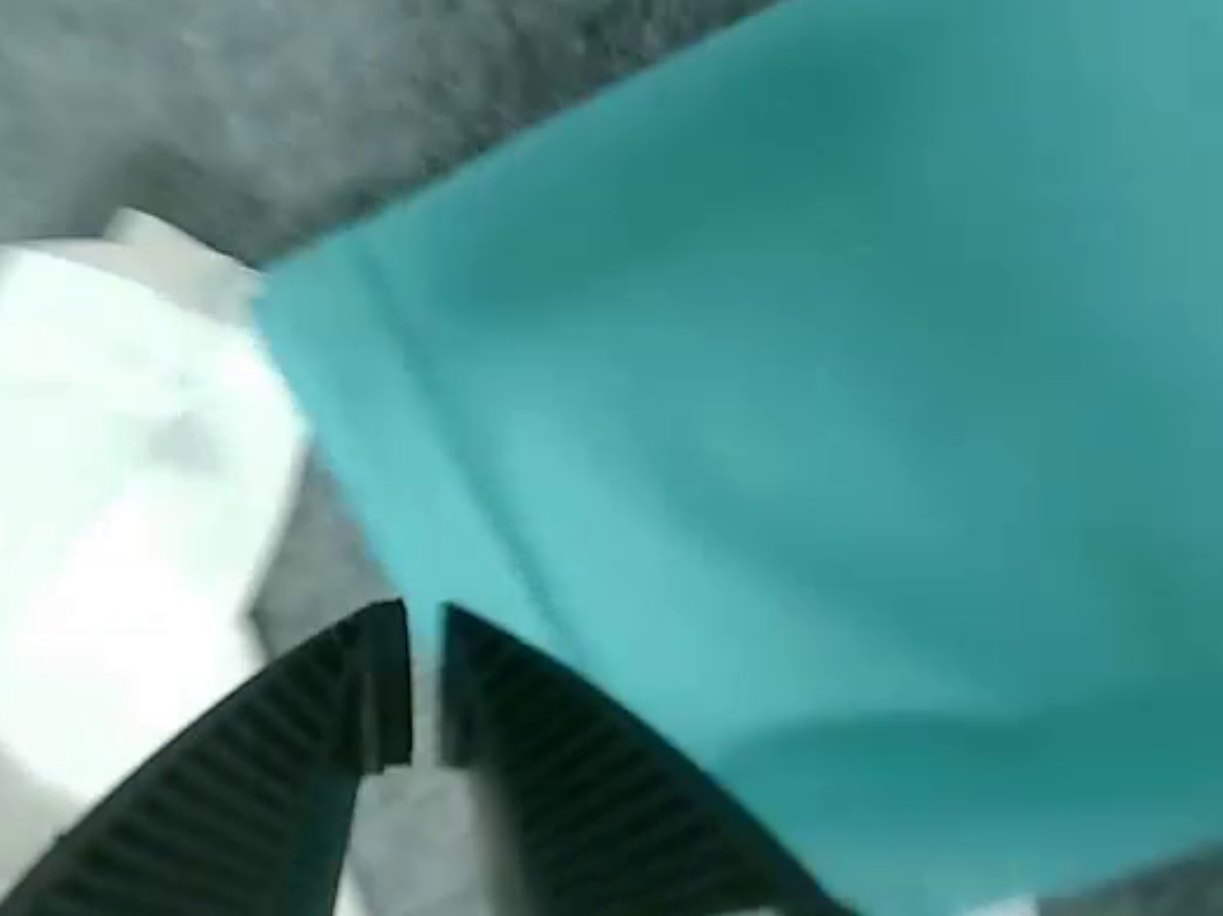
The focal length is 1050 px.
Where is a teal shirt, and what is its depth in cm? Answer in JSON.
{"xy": [783, 404], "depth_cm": 17.8}
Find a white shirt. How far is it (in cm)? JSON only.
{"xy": [36, 495], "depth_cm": 16.2}
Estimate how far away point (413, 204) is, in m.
0.18
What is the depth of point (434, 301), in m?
0.18
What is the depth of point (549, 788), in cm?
9.9
